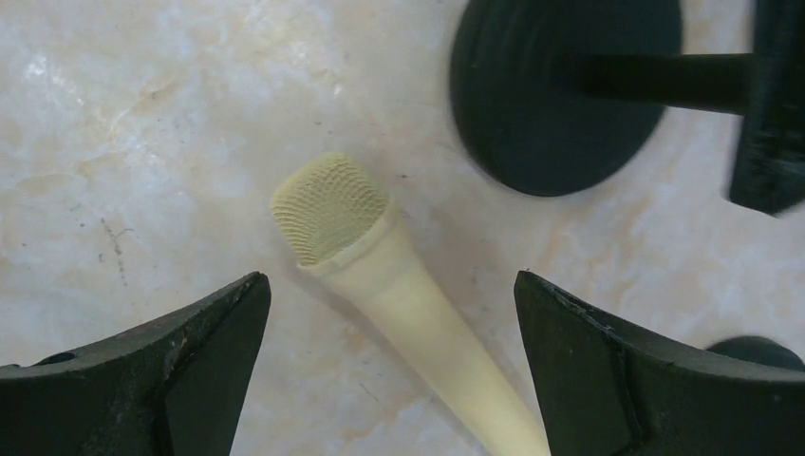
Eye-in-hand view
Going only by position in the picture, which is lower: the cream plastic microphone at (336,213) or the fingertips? the fingertips
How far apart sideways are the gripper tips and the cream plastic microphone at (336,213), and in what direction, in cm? left 2.1 cm
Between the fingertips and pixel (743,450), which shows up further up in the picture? the fingertips
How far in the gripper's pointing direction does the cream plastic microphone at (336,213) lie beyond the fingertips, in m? roughly 0.023 m
